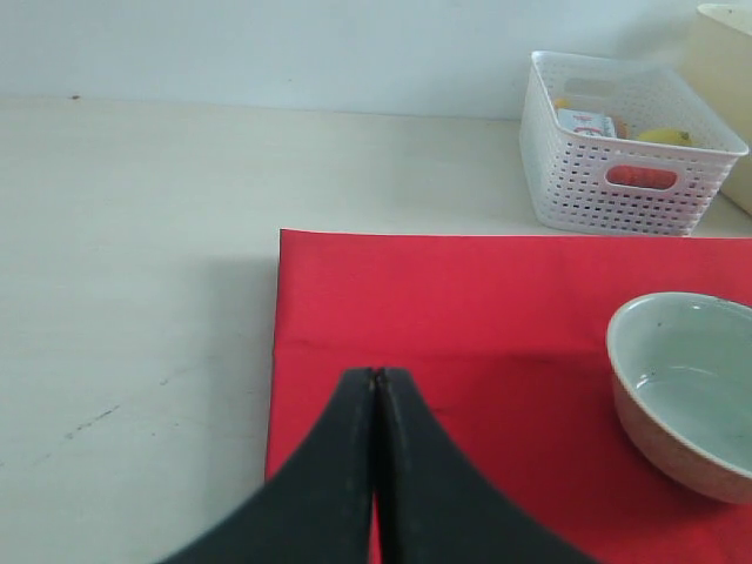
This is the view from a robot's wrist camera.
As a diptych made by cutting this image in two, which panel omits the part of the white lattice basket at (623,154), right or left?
Left
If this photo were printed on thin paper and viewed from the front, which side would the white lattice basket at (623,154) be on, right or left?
Right
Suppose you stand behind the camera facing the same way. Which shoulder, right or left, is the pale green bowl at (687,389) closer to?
Right
